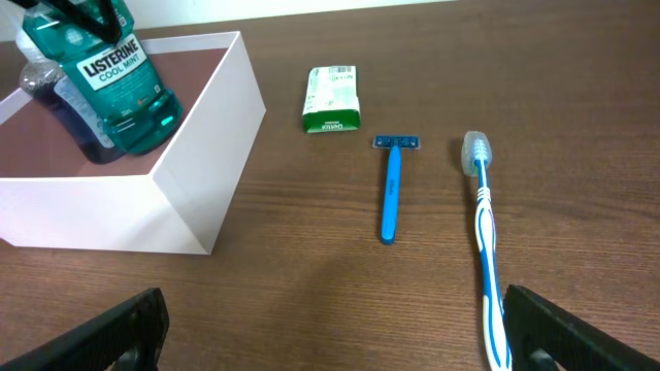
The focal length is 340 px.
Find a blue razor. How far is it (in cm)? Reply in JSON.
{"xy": [395, 142], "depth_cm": 31.0}
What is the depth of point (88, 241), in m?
0.27
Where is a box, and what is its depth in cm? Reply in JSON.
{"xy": [138, 204], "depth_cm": 21.6}
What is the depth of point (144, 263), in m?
0.27
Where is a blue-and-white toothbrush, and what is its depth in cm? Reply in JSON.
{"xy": [477, 155], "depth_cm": 26.8}
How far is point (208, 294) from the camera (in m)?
0.24
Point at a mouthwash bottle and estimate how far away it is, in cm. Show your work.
Pixel: (80, 34)
Endpoints: (75, 85), (136, 37)
Apparent size = √((136 - 75)² + (85 - 37)²) = 78 px
Physical size ≈ 6.4 cm
Depth = focal length · physical size / apparent size = 340 · 6.4 / 78 = 27.9 cm
